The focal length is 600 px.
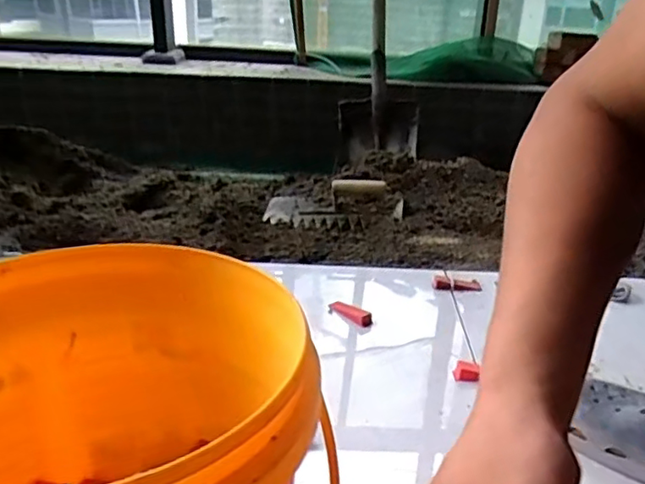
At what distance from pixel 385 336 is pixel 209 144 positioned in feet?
3.249

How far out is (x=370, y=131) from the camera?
5.391 feet

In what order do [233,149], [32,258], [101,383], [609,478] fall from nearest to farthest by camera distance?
[32,258]
[101,383]
[609,478]
[233,149]

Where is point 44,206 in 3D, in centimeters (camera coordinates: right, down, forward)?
(-50.8, -6.5, 113.3)

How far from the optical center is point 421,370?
2.259 m

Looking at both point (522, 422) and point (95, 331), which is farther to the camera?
point (95, 331)

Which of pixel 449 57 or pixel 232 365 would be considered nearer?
pixel 232 365

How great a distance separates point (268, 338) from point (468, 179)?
1.030 meters

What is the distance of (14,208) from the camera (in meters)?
1.102

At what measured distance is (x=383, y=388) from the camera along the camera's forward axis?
228.0 cm

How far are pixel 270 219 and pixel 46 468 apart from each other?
0.824 metres

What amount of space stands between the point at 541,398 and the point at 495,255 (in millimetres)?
779

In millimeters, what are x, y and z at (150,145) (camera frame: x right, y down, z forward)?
(-474, -264, 1704)

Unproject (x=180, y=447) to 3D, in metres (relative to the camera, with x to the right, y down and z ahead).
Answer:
(-0.115, 0.167, 0.487)

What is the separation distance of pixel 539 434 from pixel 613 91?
207mm

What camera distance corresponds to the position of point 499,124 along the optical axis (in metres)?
1.851

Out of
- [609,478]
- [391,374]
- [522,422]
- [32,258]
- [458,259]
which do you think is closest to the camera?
[522,422]

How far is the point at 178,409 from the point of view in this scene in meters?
0.479

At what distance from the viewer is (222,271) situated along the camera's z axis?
1.379ft

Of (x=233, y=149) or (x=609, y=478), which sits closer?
(x=609, y=478)

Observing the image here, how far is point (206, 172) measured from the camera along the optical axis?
1.678 metres

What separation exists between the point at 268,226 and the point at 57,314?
2.602 ft

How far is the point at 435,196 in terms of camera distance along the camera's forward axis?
4.230 feet
